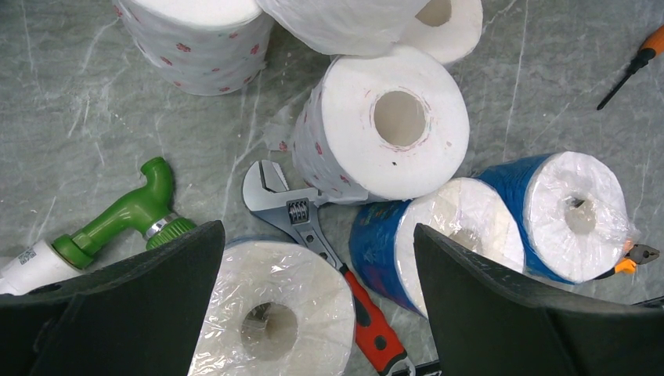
The depth at the point at (618, 53) is 465mm.
The distance from the camera to the point at (272, 160) is 316mm.
The depth at the point at (398, 130) is 232mm.
The Euclidean distance from the point at (207, 280) to the point at (398, 130) measures 158mm.
The camera is separated from the point at (571, 36) by 443mm.
The point at (405, 128) is farther from the camera than the point at (207, 280) by 102mm.
